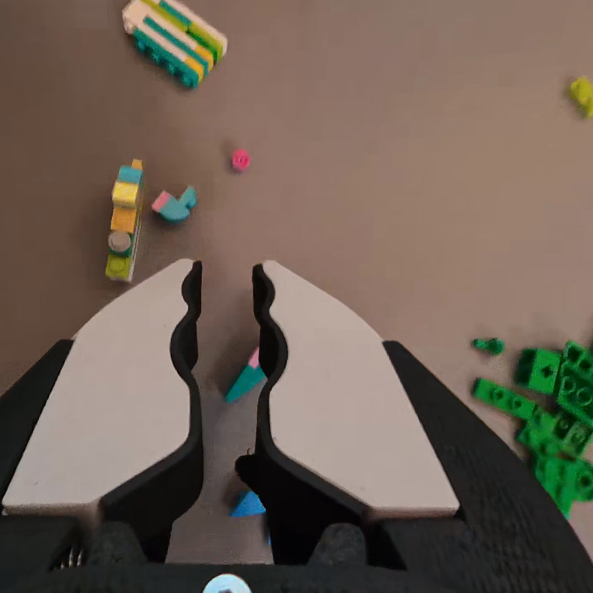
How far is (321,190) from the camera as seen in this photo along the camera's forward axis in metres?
0.193

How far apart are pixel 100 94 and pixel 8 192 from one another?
0.056m

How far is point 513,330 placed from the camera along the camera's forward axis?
0.203 metres

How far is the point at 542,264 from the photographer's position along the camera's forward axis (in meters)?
0.210

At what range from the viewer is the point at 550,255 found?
21.1cm

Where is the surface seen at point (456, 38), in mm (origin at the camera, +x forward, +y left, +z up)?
(215, -70, 117)

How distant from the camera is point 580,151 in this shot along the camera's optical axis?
0.220 meters

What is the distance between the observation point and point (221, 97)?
18.8 centimetres

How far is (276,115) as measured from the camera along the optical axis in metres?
0.192

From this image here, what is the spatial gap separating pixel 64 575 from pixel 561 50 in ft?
0.889

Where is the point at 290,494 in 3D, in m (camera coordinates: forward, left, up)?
(0.072, 0.002, -0.032)

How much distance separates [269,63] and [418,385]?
16.3 cm

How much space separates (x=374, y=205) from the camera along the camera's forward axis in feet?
0.646

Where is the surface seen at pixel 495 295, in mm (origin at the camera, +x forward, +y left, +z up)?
(204, -81, 0)

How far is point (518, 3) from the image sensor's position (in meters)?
0.223
